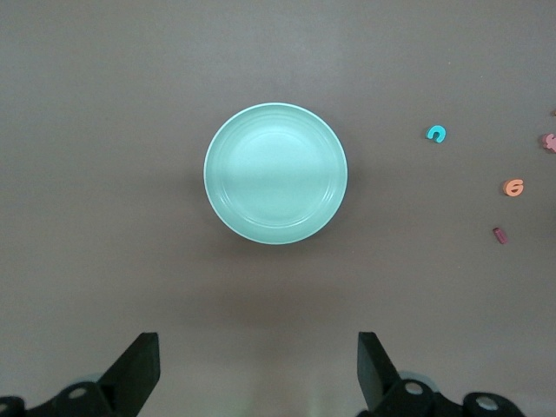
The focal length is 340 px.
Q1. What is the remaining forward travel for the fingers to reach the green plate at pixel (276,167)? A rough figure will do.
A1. 13 in

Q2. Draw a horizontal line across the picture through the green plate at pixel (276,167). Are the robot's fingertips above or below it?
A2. below

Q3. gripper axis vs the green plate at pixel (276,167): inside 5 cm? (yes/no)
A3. no

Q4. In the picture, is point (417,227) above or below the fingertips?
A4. above

